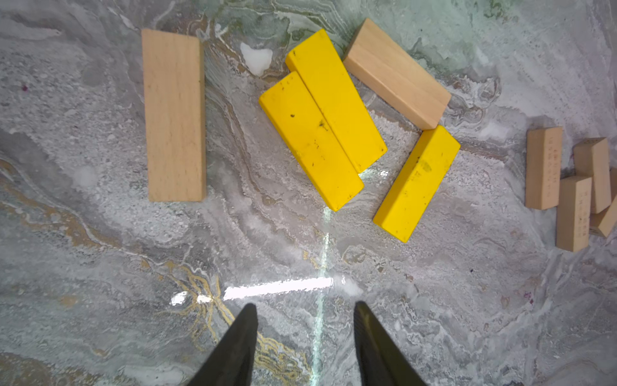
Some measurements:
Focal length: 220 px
[request] Length of the yellow building block at <290, 107> (longest side)?
[reply] 90 millimeters.
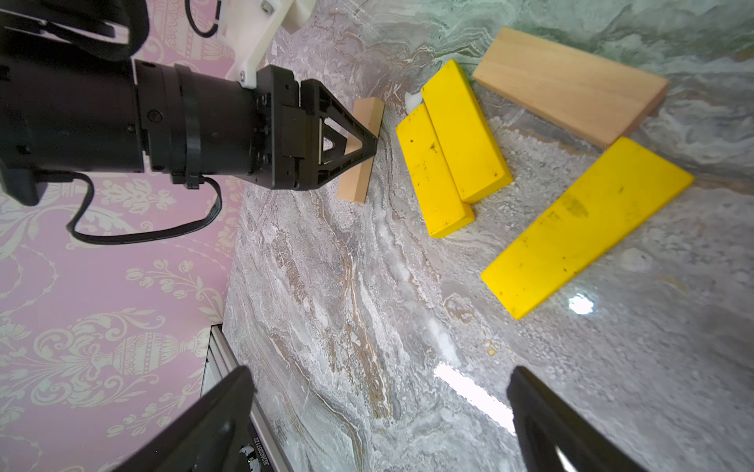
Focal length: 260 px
[request] Length of the wood block at <595, 95> (longest side)?
[reply] 90 millimeters.
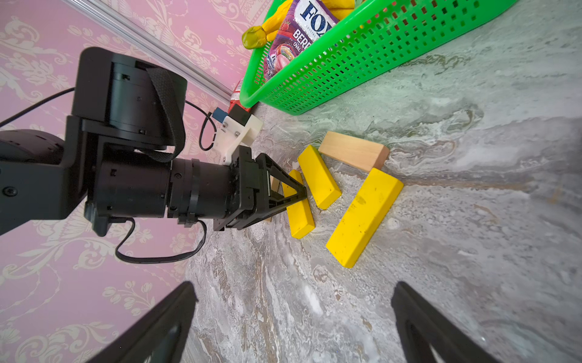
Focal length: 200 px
[request] Length of the longer-looking yellow block at <380, 189> (longest side)?
[reply] 89 millimeters.
